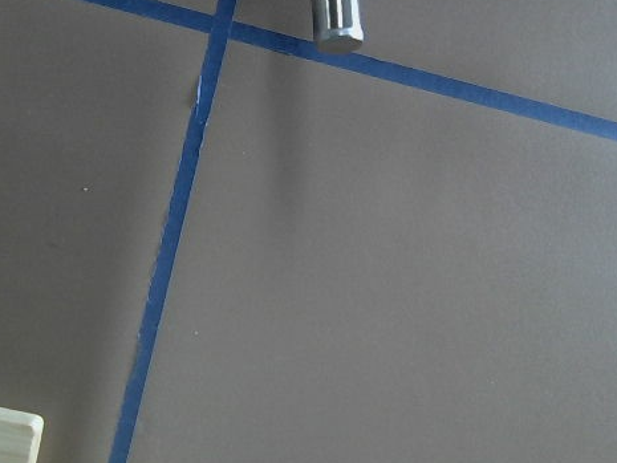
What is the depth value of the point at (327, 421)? ~36.0 centimeters
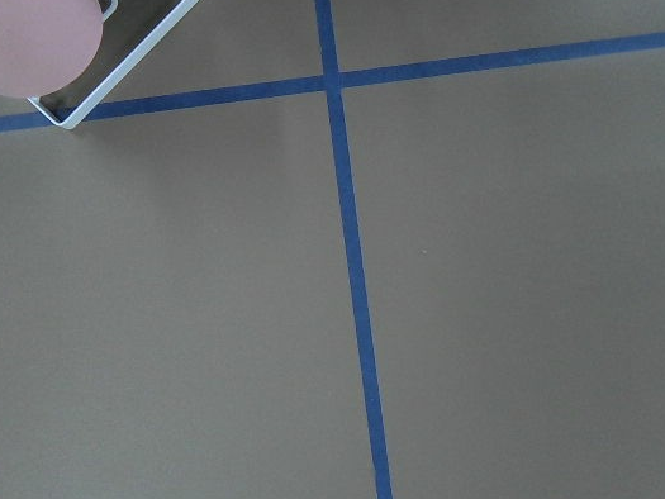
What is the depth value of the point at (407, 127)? ~37.8 centimeters
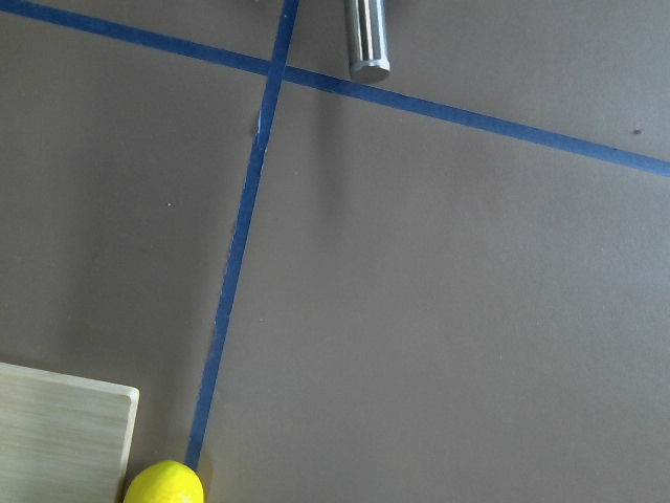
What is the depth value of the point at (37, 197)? ~32.5 centimeters
